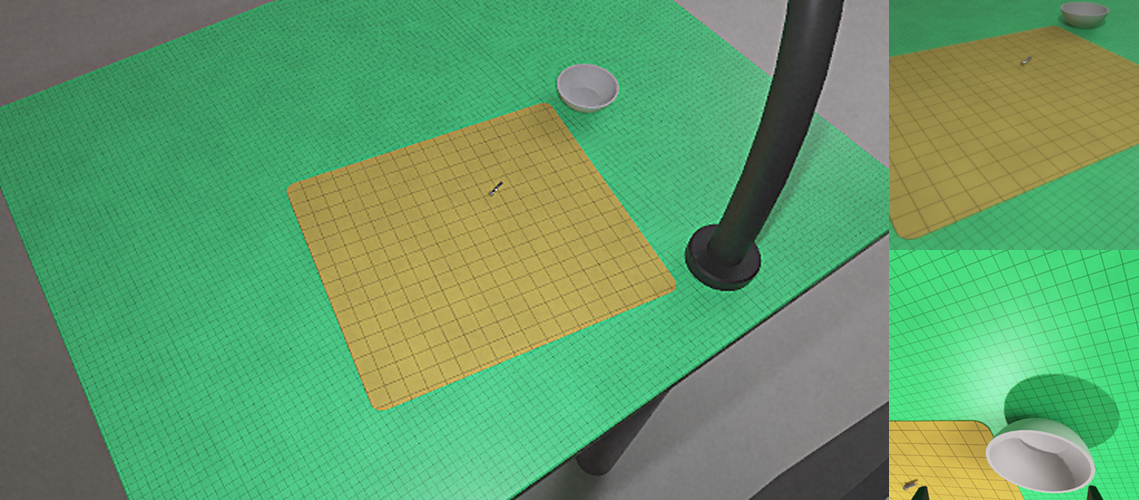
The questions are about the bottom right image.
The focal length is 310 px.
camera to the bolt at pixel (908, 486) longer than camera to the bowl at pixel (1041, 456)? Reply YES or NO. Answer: YES
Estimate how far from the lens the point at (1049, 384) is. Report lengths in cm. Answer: 23.2 cm
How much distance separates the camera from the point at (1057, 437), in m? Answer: 0.222 m
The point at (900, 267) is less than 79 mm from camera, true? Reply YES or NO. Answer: NO
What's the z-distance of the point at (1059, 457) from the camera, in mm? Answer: 282 mm
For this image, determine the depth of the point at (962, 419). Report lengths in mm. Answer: 286 mm
